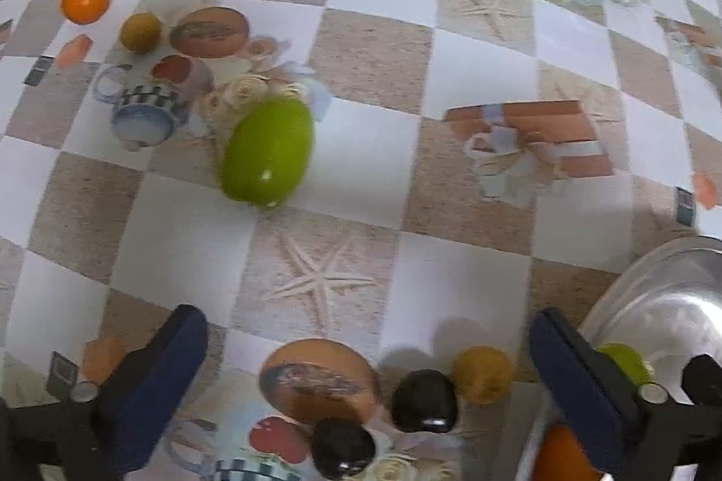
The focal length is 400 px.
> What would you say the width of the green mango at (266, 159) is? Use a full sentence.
To fit around the green mango at (266, 159), the fingers should spread 3.5 cm.
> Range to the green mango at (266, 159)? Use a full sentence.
The estimated depth of the green mango at (266, 159) from the camera is 15.7 cm.
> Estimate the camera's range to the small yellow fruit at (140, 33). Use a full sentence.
The estimated depth of the small yellow fruit at (140, 33) from the camera is 19.2 cm.
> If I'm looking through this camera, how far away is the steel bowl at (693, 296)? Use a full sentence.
In this image, the depth of the steel bowl at (693, 296) is roughly 17.4 cm.
